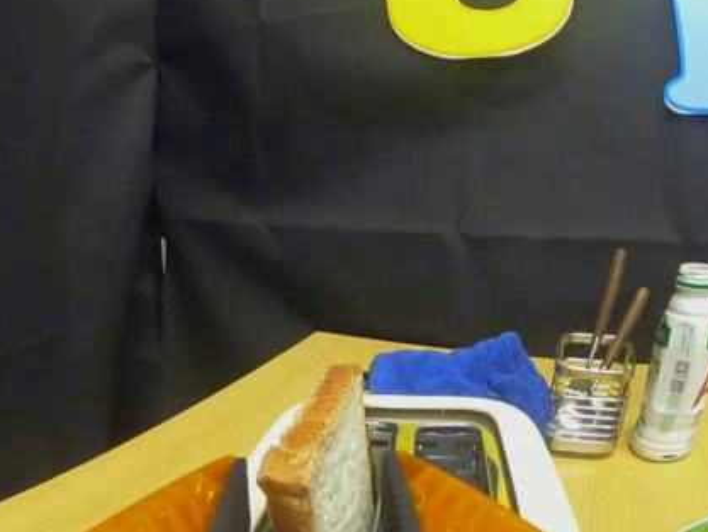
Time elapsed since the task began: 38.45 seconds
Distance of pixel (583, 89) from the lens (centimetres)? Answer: approx. 64.1 cm
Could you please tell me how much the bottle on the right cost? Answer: Sorry, I can't tell from the photo.
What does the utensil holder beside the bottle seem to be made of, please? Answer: Shiny metal, apparently wire.
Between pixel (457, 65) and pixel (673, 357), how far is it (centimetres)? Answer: approx. 52.0 cm
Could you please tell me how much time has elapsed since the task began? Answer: 38.45 seconds have elapsed since the task began.
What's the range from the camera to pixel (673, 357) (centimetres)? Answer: approx. 41.0 cm
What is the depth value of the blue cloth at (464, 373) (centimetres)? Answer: approx. 52.9 cm
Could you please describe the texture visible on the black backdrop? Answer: The black backdrop shows visible creases and folds.
